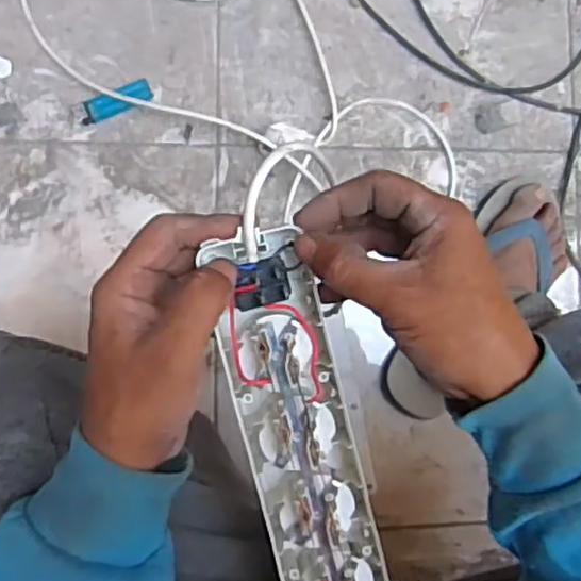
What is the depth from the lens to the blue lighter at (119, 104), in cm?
72.1
